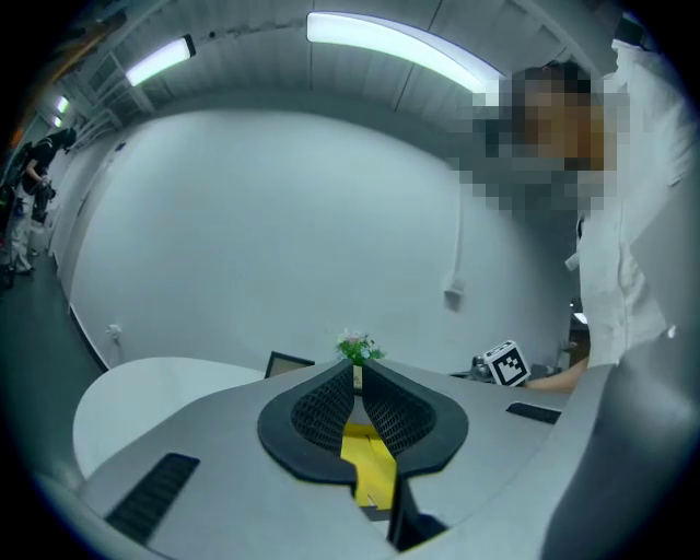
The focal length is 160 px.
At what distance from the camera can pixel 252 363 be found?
56.2 cm

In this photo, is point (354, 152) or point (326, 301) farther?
point (354, 152)

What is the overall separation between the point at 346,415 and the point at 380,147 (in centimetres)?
112.8

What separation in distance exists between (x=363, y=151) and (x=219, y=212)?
808 millimetres

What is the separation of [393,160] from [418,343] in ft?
3.176

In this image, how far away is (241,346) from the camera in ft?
1.856

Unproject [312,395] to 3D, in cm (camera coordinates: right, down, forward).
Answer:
(-1.9, 5.4, 6.6)

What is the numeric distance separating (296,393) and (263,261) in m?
0.671

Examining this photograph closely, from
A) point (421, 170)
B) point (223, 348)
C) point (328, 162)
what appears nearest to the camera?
point (223, 348)

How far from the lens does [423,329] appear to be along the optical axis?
68.9 cm

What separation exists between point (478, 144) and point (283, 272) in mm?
1779

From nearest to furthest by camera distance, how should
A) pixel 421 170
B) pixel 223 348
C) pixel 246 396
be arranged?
pixel 246 396, pixel 223 348, pixel 421 170

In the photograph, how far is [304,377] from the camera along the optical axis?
79 mm

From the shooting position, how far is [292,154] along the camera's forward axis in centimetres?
71.8

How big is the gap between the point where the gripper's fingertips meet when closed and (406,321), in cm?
62.7

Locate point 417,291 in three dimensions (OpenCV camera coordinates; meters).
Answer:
(0.287, 0.054, 0.709)

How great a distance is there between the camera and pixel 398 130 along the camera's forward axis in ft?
2.811

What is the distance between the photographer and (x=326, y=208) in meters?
0.700

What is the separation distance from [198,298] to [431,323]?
1.039m

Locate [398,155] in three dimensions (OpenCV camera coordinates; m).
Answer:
(0.266, -0.720, 0.812)

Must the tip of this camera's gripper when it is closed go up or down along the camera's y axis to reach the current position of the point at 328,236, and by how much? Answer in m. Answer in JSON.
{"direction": "up", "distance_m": 0.235}

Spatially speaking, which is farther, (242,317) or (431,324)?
(431,324)

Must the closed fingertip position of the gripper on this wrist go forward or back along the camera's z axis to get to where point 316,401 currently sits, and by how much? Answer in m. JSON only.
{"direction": "back", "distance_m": 0.041}

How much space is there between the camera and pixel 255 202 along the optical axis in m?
0.657

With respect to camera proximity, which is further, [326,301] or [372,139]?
[372,139]

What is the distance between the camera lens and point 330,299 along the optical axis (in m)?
0.649

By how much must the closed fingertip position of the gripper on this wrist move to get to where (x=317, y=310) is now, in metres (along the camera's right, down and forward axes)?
(-0.146, 0.067, 0.525)
